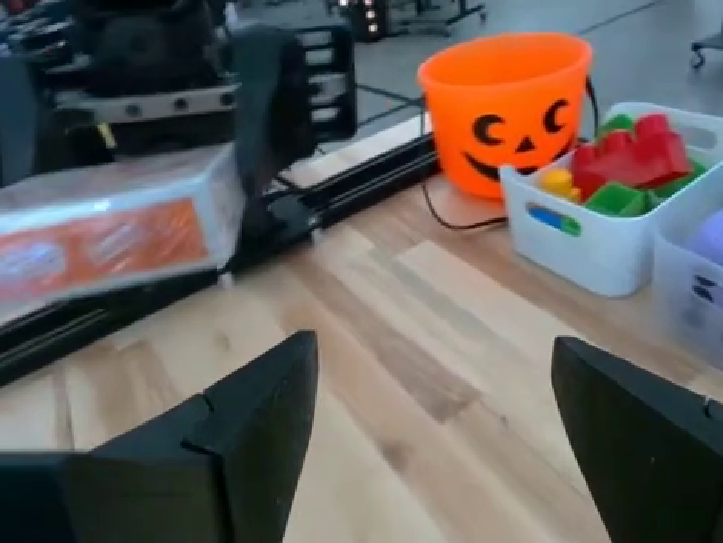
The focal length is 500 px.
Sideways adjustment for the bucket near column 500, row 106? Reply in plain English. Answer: Lining my fingers up with the bucket near column 500, row 106 takes a sideways move of 9.2 cm right.
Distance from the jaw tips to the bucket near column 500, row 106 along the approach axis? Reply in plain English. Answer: Along the gripper's pointing direction, the bucket near column 500, row 106 lies ahead of the fingertips by 39.4 cm.
